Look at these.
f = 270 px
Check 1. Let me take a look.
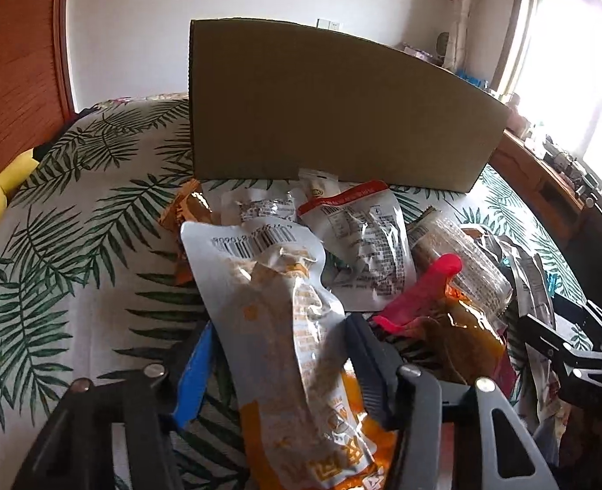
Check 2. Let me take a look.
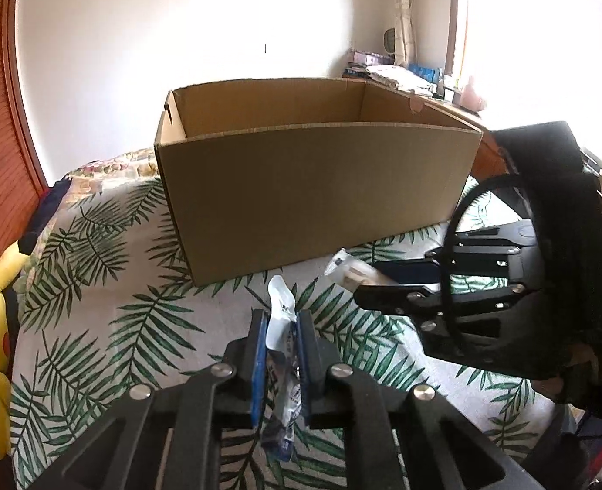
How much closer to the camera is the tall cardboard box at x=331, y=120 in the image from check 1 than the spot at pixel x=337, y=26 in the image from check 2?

1406 mm

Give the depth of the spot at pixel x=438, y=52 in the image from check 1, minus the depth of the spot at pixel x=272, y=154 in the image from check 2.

1441 mm

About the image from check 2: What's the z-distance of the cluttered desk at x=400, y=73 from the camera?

Roughly 1476 mm

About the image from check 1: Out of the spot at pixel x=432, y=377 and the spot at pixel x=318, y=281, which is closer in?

The spot at pixel x=432, y=377

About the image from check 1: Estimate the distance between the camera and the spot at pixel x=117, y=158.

Roughly 199 mm

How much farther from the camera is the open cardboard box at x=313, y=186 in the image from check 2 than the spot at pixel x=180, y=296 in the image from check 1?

54 mm

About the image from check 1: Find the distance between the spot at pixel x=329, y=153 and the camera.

Roughly 200 mm

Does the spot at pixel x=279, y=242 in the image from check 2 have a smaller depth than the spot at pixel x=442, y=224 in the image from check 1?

No

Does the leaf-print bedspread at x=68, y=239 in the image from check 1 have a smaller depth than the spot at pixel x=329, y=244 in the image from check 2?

Yes

